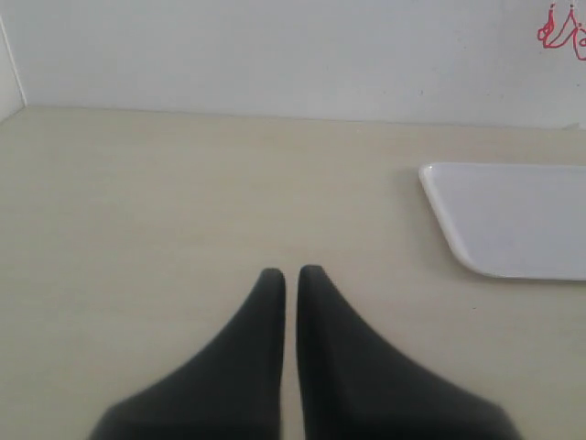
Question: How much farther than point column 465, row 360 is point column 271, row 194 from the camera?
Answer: 6.9 inches

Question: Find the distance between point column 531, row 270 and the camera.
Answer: 15.7 inches

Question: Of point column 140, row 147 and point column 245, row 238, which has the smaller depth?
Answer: point column 245, row 238

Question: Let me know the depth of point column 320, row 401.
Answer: 2.8 inches

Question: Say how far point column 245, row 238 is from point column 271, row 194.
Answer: 3.2 inches

